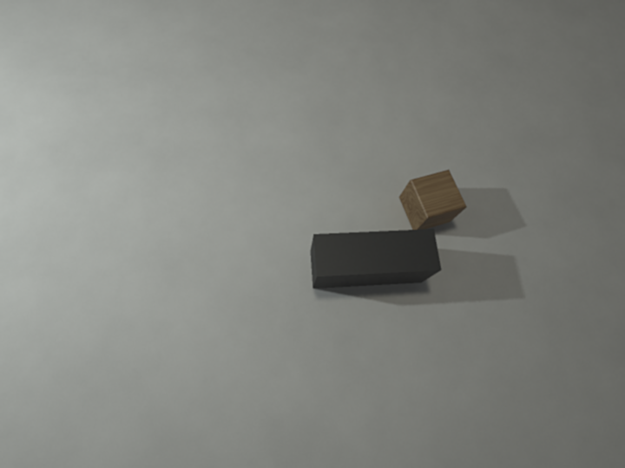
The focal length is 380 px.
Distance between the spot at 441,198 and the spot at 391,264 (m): 0.090
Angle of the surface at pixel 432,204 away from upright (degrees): 90
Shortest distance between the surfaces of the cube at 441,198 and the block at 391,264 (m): 0.014
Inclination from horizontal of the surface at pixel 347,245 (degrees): 0
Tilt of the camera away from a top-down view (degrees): 20
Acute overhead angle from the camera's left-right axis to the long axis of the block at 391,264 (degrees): 4
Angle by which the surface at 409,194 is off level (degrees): 90
